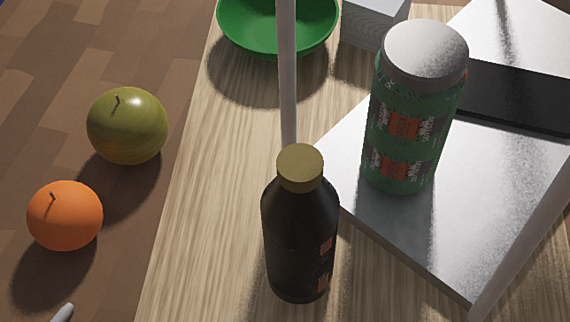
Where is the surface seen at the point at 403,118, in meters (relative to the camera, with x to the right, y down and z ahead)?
(0.089, -0.032, 0.443)

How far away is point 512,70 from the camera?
0.608 m

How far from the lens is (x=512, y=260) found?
1.268 ft

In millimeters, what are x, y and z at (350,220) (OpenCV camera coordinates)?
(59, 54, 536)

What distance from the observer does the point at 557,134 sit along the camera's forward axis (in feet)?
1.852

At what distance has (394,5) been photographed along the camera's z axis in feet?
2.030

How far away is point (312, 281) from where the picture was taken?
46.2cm

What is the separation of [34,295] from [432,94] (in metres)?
0.363

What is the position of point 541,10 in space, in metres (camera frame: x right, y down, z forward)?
(0.294, -0.173, 0.672)

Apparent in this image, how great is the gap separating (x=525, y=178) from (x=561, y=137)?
0.209 ft

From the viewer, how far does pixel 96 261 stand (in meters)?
0.525

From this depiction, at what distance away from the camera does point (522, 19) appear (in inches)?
26.11

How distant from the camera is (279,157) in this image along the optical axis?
377mm

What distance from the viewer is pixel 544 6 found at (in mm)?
675

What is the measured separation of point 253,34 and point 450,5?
0.781ft
